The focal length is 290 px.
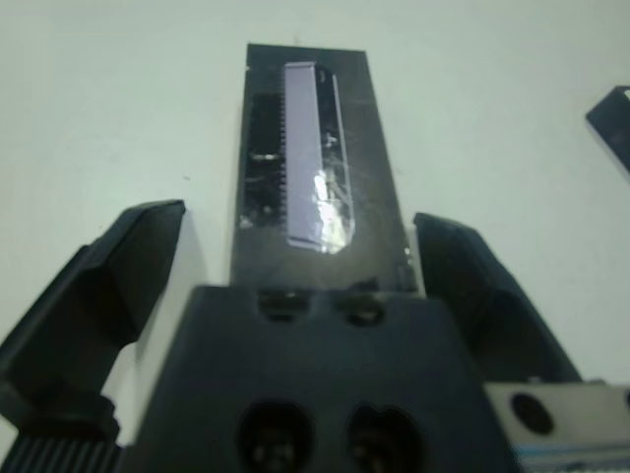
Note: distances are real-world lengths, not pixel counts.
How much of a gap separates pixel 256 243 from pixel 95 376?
0.167ft

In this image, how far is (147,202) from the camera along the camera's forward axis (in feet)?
0.340

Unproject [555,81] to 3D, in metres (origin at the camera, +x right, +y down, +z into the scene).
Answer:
(0.158, -0.097, 0.175)

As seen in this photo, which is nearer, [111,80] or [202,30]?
[111,80]

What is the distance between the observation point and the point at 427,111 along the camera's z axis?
0.151 metres

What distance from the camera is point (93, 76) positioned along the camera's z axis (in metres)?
0.144

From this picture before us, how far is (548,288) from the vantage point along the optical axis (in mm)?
112

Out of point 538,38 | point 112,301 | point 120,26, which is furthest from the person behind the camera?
point 538,38

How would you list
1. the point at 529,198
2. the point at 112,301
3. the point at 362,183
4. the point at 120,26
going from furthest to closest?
the point at 120,26 → the point at 529,198 → the point at 362,183 → the point at 112,301

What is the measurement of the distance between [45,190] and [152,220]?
61 millimetres

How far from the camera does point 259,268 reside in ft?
0.270

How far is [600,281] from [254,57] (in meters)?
0.172

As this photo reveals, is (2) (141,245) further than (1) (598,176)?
No

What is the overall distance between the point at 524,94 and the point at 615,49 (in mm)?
136

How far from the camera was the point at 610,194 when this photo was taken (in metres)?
0.137

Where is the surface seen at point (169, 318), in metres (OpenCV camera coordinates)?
(-0.042, 0.026, 0.094)

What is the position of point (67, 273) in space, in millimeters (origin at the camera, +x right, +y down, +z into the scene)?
(-53, 8, 66)

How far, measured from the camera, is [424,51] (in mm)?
175

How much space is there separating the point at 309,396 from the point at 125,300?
5.9cm

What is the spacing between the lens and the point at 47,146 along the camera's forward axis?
123 mm

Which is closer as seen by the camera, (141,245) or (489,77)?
(141,245)

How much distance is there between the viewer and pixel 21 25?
0.161 metres

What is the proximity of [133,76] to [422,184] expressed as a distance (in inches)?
5.99
